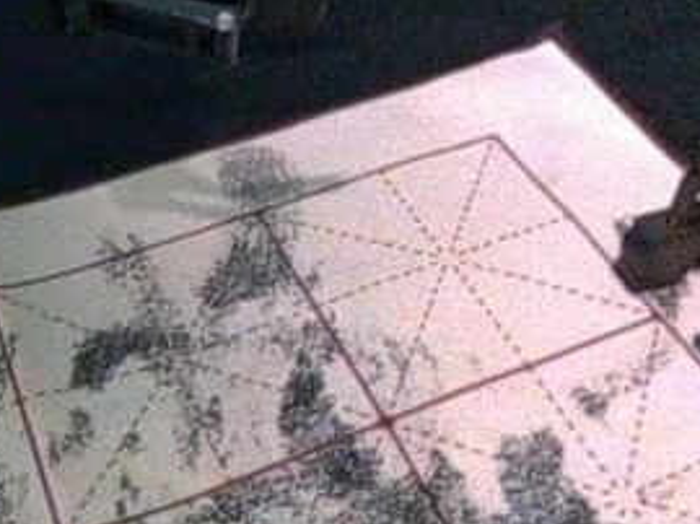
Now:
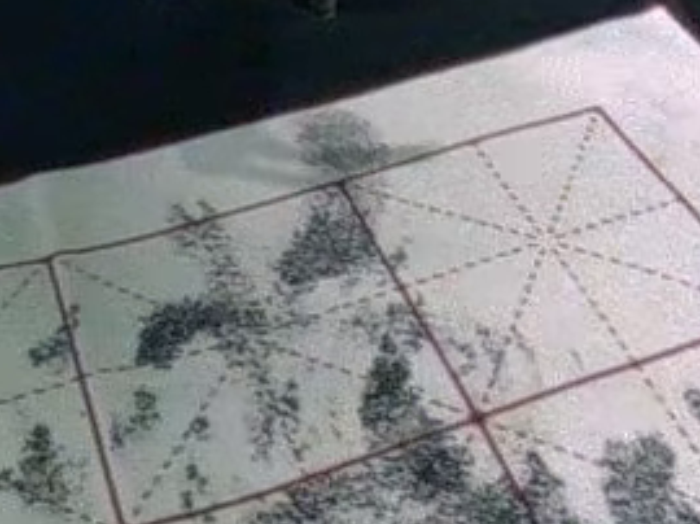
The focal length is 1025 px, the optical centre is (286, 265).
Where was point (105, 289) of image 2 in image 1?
[40, 319]
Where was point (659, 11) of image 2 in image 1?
[548, 45]
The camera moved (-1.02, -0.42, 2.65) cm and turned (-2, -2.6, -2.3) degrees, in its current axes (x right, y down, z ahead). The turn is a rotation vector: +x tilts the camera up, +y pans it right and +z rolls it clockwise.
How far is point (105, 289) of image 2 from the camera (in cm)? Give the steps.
Match in image 1: (40, 319)
Lens distortion: small
Without the rotation = (40, 319) rotated by (2, 2.6, 2.3) degrees = (88, 274)
Shift in x = 88 - 105 = -17 px
Pixels from centre = 88 - 286 = -198 px
Depth = (focal length * move right - pixels from centre * move ahead) / shift = (1025 * (-1.02) - (-198) * 2.65) / (-17) = (-1045.5 - (-524.7)) / (-17) = -520.8 / (-17) = 30.6 cm
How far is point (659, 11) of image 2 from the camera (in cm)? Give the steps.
Match in image 1: (548, 45)
Lens distortion: small
Without the rotation = (548, 45) rotated by (2, 2.6, 2.3) degrees = (610, 16)
Shift in x = 610 - 659 = -49 px
Pixels from centre = 610 - 286 = 324 px
Depth = (focal length * move right - pixels from centre * move ahead) / shift = (1025 * (-1.02) - 324 * 2.65) / (-49) = (-1045.5 - 858.6) / (-49) = -1904.1 / (-49) = 38.9 cm
